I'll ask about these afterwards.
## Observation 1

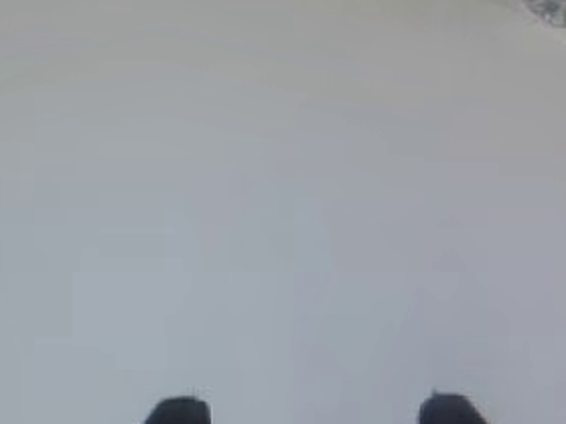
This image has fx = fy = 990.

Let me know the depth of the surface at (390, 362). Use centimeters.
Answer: 37.7 cm
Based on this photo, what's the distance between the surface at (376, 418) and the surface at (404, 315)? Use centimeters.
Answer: 4.6 cm
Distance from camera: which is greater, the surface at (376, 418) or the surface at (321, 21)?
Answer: the surface at (321, 21)
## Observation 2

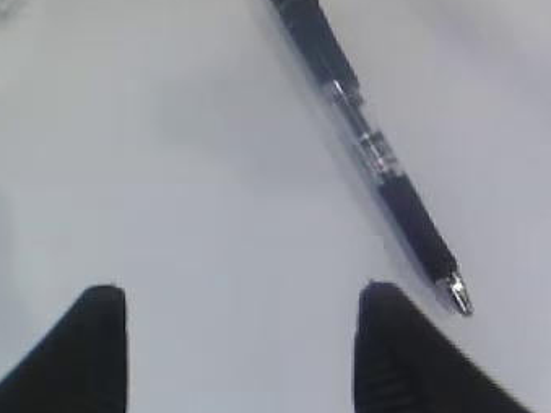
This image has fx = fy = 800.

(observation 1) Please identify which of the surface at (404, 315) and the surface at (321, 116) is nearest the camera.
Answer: the surface at (404, 315)
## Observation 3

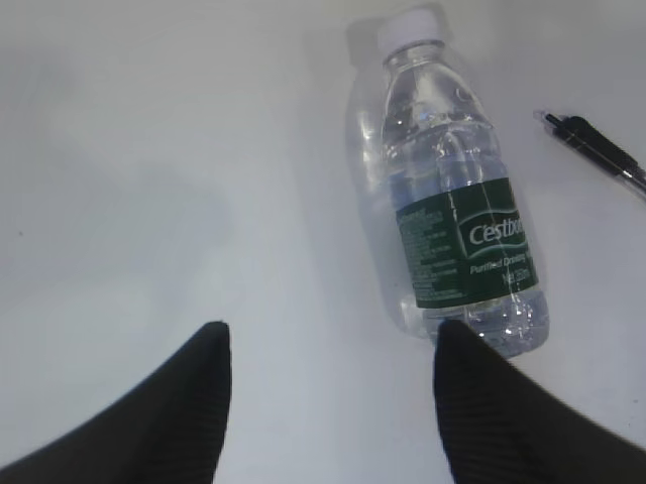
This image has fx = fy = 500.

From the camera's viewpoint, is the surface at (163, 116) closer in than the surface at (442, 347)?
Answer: no
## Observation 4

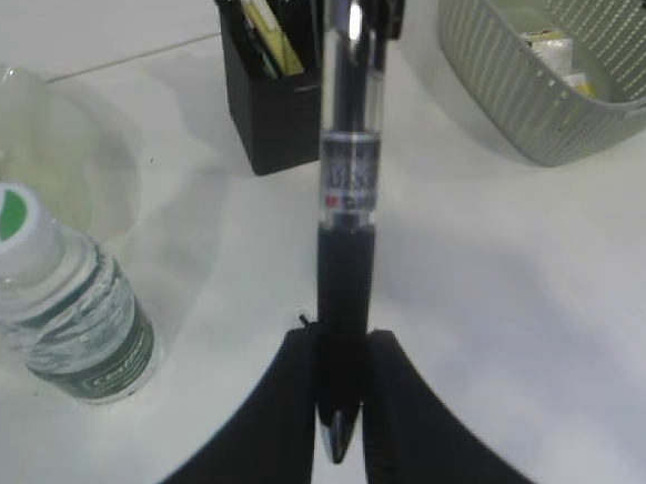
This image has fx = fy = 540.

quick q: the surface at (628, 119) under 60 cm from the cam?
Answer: yes
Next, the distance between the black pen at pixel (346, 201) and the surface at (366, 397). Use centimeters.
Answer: 3.9 cm
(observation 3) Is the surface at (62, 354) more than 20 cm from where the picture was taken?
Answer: yes
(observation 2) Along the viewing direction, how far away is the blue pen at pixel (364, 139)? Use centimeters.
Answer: 29.1 cm
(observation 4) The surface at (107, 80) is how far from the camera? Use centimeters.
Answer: 45.7 cm
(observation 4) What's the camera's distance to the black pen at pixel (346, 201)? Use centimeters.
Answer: 9.9 cm
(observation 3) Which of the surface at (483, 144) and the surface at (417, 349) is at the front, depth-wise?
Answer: the surface at (483, 144)
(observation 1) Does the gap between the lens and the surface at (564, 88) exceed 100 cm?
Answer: no
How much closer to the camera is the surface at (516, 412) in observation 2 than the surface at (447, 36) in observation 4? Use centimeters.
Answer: 38.4 cm
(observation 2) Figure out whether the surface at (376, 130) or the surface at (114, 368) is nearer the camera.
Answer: the surface at (114, 368)
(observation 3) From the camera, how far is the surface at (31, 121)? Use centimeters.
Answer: 29.7 cm
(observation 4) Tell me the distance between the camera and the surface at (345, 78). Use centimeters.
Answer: 9.2 cm
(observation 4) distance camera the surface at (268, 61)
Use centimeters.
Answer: 38.7 cm
